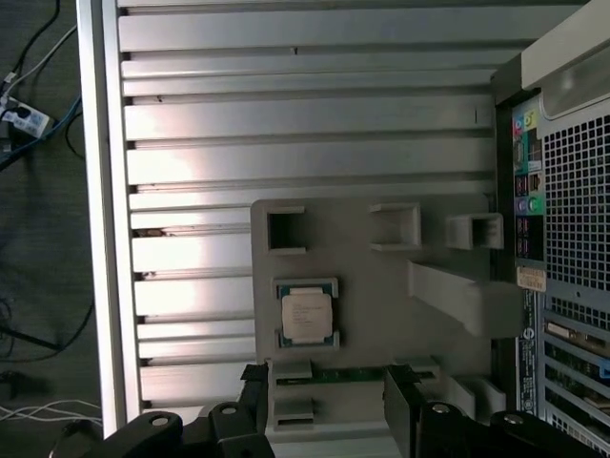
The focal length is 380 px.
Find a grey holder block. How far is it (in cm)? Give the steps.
Pixel: (473, 231)
Endpoints: (446, 231), (502, 231)
Size in pixels = 502 − 446 = 56 px
Actual size ≈ 4.6 cm
Depth = focal length × actual size ÷ size in pixels = 380 × 4.6 ÷ 56 = 31.2 cm
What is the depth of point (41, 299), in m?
1.148
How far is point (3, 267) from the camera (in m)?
1.142
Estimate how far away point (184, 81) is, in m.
0.337
